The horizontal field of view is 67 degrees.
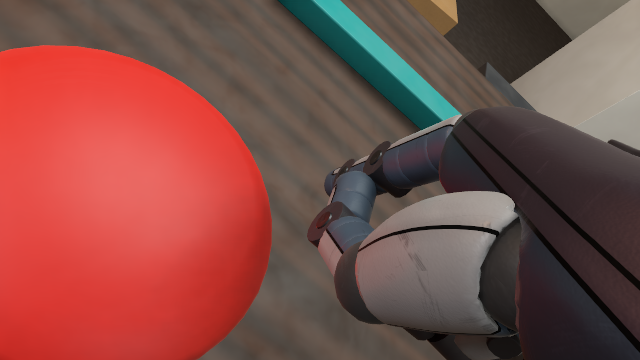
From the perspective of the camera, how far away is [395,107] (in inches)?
17.72

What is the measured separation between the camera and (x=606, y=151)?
78 mm

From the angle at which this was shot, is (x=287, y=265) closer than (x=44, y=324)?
No

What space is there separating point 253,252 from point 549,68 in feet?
8.298

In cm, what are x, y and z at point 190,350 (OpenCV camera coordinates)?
(-3.5, 4.6, 12.9)

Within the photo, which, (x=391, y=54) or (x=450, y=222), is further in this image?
(x=391, y=54)

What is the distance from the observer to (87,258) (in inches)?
4.63

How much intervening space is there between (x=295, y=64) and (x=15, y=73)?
27.5 centimetres

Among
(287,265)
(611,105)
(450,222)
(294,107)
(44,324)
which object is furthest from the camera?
(611,105)

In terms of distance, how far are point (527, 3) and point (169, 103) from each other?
15.171 feet

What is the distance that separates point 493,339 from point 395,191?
55 millimetres

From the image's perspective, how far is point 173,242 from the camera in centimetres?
13.3

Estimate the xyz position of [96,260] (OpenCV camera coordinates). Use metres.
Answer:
(-0.055, 0.020, 0.119)

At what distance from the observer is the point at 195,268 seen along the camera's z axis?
0.133m

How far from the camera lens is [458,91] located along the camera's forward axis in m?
0.549

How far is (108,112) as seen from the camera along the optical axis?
14.0 centimetres

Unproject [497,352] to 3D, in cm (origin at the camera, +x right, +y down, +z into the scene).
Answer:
(4.0, 3.9, 11.0)

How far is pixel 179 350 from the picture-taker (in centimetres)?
12.6

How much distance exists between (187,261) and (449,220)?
0.080 metres

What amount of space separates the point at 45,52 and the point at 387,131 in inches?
12.36

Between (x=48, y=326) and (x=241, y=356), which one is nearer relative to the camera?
(x=48, y=326)

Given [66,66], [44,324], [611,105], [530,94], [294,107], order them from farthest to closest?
[530,94] → [611,105] → [294,107] → [66,66] → [44,324]

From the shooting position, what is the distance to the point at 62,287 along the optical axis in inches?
4.38
